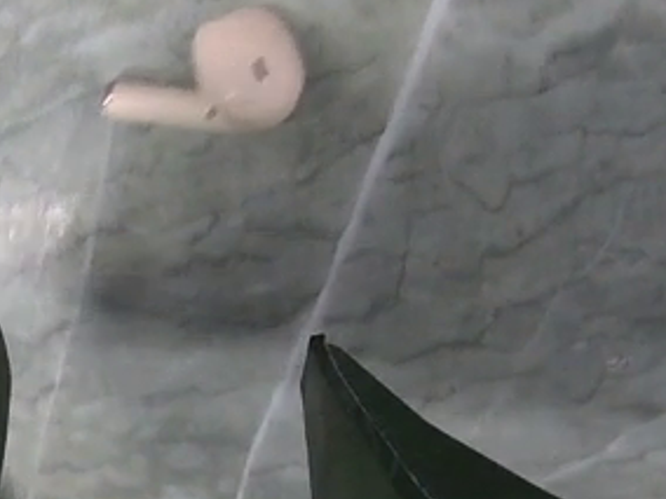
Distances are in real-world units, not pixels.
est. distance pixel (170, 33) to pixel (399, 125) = 3.8 cm
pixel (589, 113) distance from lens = 14.4 cm
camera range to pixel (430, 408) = 16.4 cm
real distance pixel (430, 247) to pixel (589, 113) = 3.1 cm
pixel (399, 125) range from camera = 14.5 cm
